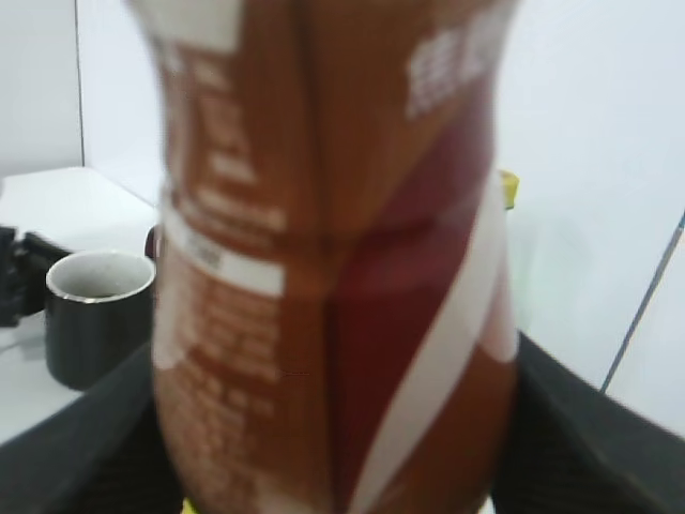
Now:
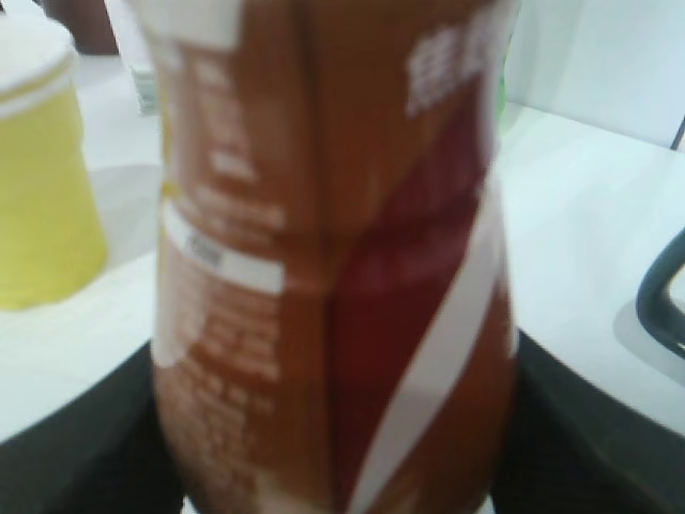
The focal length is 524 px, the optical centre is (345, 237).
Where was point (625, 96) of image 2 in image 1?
hidden
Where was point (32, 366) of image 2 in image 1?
out of view
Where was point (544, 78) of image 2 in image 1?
hidden
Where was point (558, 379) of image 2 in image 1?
on the gripper
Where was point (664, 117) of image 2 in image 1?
hidden
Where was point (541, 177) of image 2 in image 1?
hidden
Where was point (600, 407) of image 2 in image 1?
on the gripper
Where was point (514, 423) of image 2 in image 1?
on the gripper
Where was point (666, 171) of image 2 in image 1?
hidden
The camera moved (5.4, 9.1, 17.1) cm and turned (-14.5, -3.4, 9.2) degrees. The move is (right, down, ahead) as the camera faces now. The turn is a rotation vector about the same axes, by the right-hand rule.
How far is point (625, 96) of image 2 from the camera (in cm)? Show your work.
Match in image 1: hidden, so can't triangulate
Depth ≈ 31.0 cm
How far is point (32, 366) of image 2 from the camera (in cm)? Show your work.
Match in image 1: out of view, so can't triangulate
Depth ≈ 18.2 cm
